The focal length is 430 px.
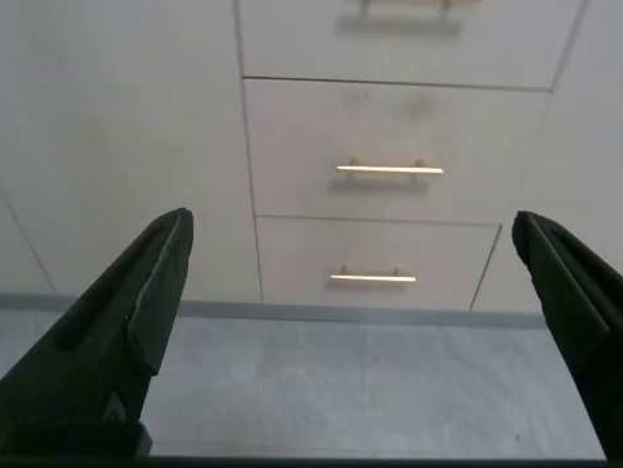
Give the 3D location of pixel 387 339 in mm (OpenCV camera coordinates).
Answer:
(151, 209, 836)

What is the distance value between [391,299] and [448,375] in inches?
6.97

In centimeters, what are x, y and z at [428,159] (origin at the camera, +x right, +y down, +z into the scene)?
(17.8, -11.3, 63.6)

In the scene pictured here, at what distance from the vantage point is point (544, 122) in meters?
0.594

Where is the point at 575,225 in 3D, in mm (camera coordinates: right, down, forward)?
(455, -14, 714)

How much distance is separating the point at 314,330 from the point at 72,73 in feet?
1.931

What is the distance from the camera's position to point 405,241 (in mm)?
745

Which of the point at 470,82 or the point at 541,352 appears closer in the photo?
the point at 470,82

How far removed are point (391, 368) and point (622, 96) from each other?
56.6 cm

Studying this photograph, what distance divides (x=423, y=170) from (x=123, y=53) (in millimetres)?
440

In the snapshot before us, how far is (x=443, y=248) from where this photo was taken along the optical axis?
2.478ft

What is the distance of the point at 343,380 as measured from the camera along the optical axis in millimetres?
772

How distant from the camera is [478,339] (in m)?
0.843

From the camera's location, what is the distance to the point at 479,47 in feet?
1.732

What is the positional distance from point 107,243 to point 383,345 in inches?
21.41

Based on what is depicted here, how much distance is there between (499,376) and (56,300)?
34.71 inches

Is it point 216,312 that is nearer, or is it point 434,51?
point 434,51

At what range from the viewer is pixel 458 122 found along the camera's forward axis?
1.956ft

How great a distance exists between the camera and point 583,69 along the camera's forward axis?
543 millimetres

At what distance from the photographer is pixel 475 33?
20.33 inches

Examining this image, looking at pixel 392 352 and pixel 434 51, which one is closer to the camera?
pixel 434 51
